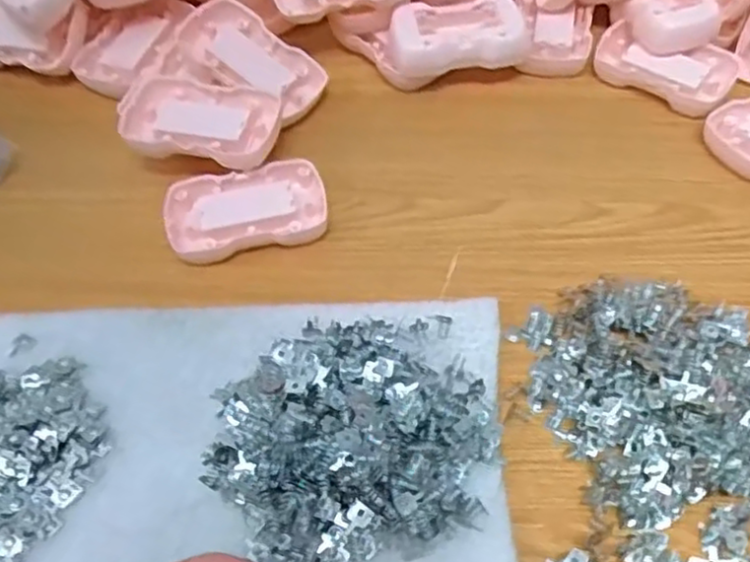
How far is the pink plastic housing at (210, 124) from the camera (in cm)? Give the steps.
Endpoints: (117, 107), (279, 133)
Real size ≈ 9.8 cm
Size in pixels = √((279 − 117)² + (133 − 107)²) = 164 px
Focal length ≈ 690 px
Depth = focal length × real size ÷ size in pixels = 690 × 9.8 ÷ 164 = 41.2 cm
